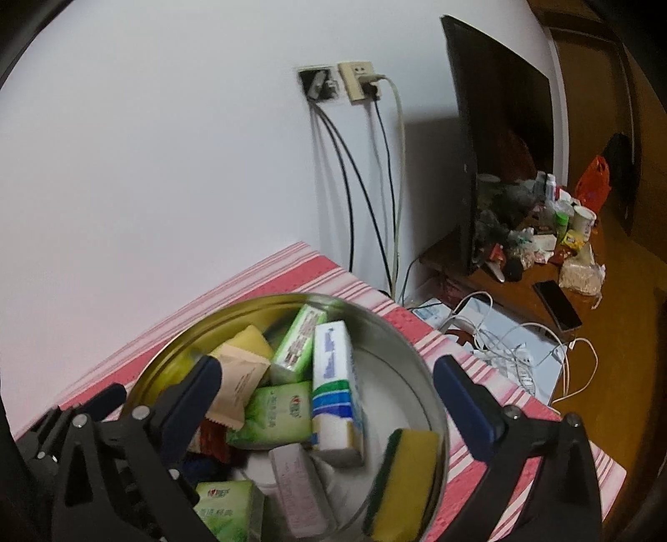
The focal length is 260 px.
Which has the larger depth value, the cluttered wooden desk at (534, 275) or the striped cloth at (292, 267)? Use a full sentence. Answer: Of the cluttered wooden desk at (534, 275) and the striped cloth at (292, 267), the one farther from the camera is the cluttered wooden desk.
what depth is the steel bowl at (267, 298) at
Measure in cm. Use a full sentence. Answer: Relative to the camera, the steel bowl at (267, 298) sits at a depth of 23 cm.
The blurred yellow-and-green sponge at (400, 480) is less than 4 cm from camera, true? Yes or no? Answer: no
